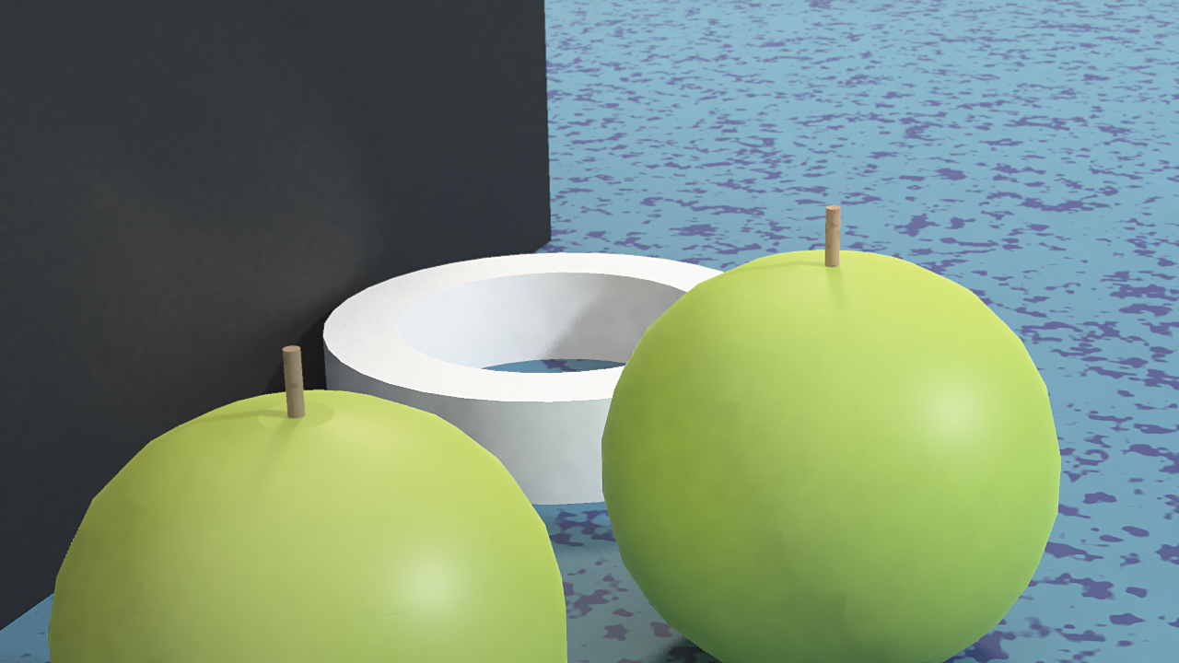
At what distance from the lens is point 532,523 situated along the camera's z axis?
27.5 centimetres

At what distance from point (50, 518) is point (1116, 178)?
1.393 feet

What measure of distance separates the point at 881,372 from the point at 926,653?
1.94 inches

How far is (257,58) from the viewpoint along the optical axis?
0.426 metres

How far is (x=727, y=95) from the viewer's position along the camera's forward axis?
811 millimetres

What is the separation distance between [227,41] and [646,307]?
0.431ft

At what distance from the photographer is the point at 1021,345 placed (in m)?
0.322

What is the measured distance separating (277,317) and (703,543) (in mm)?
174

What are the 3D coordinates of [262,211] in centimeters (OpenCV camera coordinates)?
(-7.6, -2.8, 43.4)

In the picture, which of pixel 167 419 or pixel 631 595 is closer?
pixel 631 595

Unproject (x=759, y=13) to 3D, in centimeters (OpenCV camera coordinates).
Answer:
(9.1, -17.1, 100.9)

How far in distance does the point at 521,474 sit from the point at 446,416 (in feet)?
0.068

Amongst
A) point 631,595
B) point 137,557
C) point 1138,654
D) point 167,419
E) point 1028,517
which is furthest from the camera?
point 167,419

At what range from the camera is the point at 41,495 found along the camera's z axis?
14.45 inches

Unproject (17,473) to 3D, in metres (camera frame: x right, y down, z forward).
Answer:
(-0.109, 0.027, 0.359)

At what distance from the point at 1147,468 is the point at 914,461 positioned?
14.7 centimetres

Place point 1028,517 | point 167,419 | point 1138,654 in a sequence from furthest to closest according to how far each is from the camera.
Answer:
point 167,419 → point 1138,654 → point 1028,517

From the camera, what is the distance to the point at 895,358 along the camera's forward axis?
30.0 cm

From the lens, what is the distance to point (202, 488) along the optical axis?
256 millimetres

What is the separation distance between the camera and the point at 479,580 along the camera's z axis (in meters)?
0.257

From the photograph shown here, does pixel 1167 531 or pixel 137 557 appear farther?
pixel 1167 531

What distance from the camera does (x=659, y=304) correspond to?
482 millimetres
